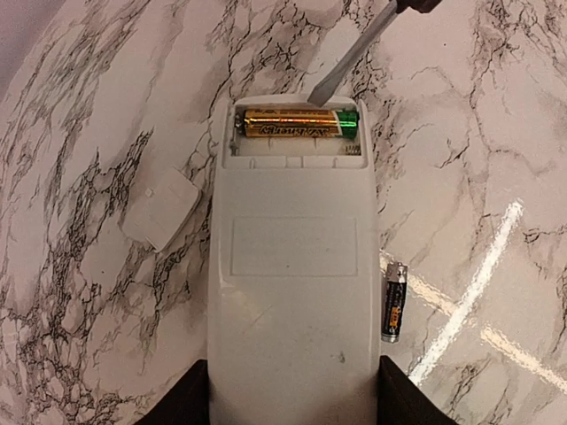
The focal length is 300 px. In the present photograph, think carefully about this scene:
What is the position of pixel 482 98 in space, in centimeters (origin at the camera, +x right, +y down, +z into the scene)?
(12.4, -7.7, 15.4)

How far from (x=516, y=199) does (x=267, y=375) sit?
168 mm

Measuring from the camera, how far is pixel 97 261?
0.19 meters

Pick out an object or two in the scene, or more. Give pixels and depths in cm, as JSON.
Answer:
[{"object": "gold battery", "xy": [297, 123], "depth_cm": 10.5}, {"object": "loose white battery cover", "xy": [160, 209], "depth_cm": 18.4}, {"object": "dark battery", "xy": [394, 301], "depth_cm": 14.5}, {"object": "white remote control", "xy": [293, 283], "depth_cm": 8.5}]

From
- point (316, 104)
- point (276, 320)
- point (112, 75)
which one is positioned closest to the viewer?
point (276, 320)

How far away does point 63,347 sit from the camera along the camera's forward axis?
0.20 metres

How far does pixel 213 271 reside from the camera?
0.290 ft

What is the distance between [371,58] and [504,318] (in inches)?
7.13

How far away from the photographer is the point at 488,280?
144 millimetres

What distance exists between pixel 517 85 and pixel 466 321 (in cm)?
16.0

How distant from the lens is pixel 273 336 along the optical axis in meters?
0.08

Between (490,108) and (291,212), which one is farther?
(490,108)

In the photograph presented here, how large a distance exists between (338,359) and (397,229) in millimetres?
97

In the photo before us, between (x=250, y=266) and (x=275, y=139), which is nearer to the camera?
(x=250, y=266)

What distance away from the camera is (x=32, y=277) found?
210 mm

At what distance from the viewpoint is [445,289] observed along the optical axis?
149 millimetres

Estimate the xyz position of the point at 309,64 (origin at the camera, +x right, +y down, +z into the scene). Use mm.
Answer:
(14, -101, 178)

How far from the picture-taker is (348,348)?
0.262 ft
